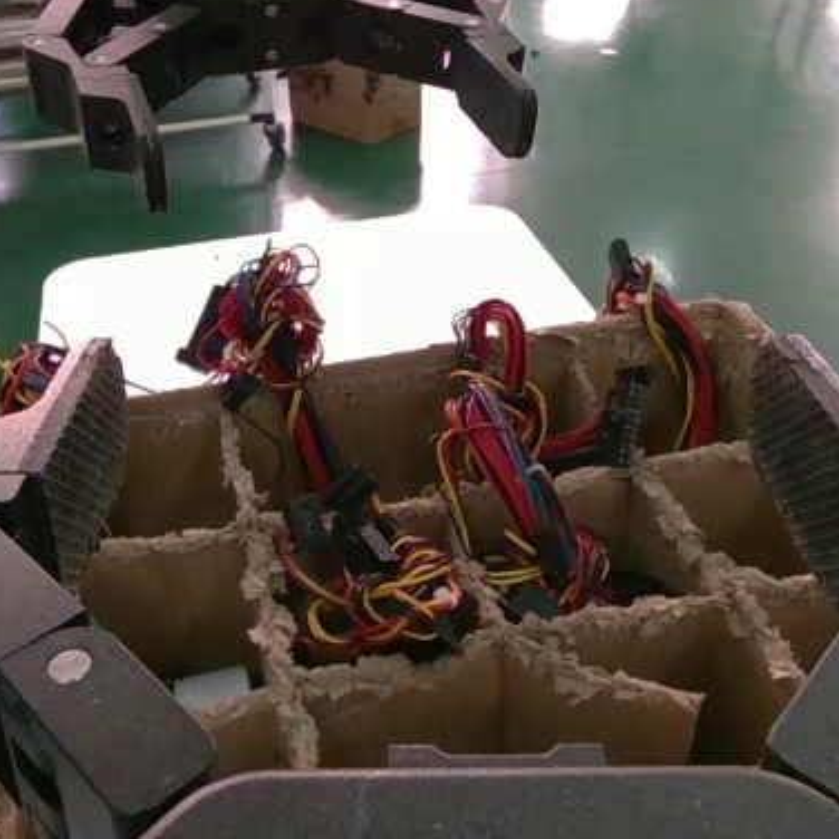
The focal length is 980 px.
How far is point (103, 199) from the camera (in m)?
3.126
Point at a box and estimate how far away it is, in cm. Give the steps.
Position in the image: (358, 103)
Opposite edges: (291, 88), (419, 120)
Size in the image = √((419 − 291)² + (120 − 88)²) = 132 px
True size ≈ 47.3 cm
Distance = focal length × true size ÷ size in the image = 980 × 47.3 ÷ 132 = 351.2 cm
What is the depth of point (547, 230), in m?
2.844
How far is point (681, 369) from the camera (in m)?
0.525
